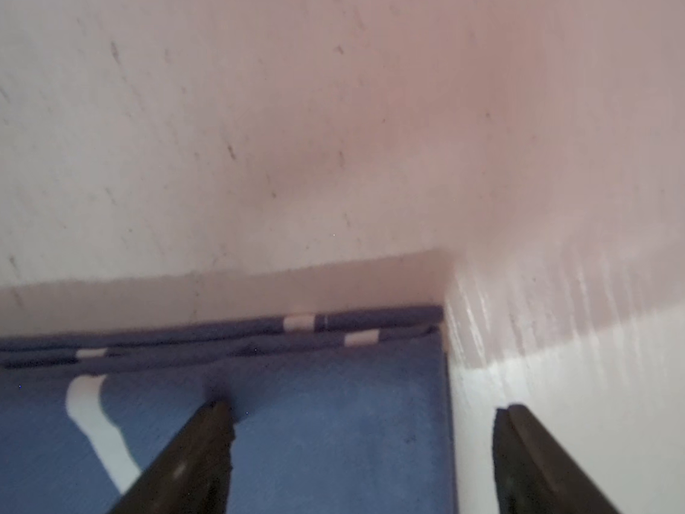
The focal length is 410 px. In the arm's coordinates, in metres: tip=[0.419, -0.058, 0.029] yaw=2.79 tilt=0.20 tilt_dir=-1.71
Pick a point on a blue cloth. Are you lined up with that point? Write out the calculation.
Blue cloth: pixel (2, 481)
Spot straight below the gripper: (378, 424)
Gap right in the picture ≈ -0.100 m
Gap up in the picture ≈ -0.023 m
Picture right, in the arm's axes = (cos(yaw), sin(yaw)) = (cos(2.79), sin(2.79)) = (-0.939, 0.344)
Picture up, in the arm's axes = (-sin(yaw), cos(yaw)) = (-0.344, -0.939)
Move = gap right × picture right + gap up × picture up = -0.100 × (-0.939, 0.344) + (-0.023) × (-0.344, -0.939) = (0.102, -0.013) m
Goal = tip + move = (0.419, -0.058) + (0.102, -0.013) = (0.521, -0.071) m
Distance to move = √(0.102² + (-0.013)²) = 0.103 m
Lined up (within 0.02 m)? 0.103 ≥ 0.02, so no
